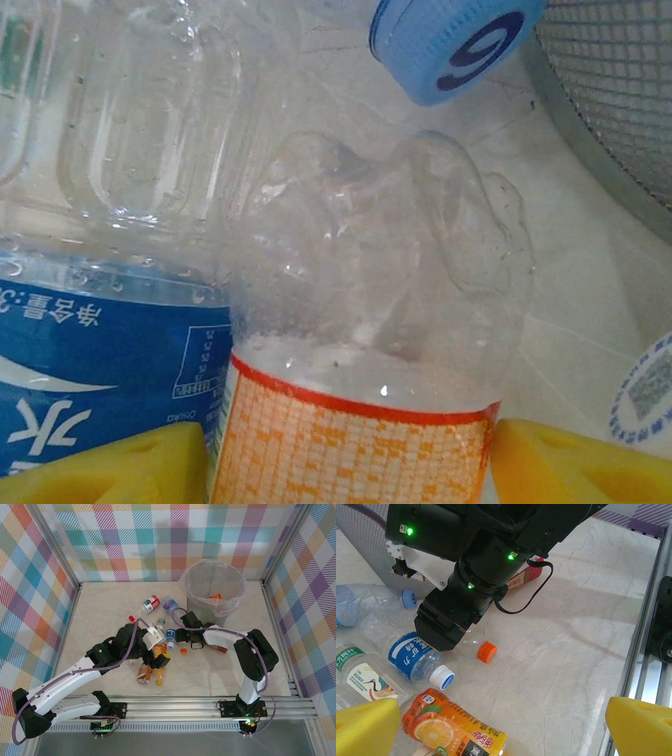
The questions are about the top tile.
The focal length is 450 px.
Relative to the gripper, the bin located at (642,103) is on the right.
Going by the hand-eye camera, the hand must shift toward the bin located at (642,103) up.
